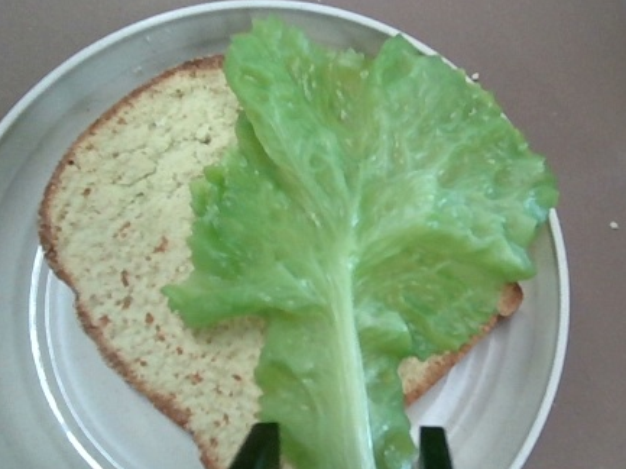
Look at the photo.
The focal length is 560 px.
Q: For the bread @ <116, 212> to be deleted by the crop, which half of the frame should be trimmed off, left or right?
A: left
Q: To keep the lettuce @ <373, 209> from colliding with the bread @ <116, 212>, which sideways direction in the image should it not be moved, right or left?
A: left
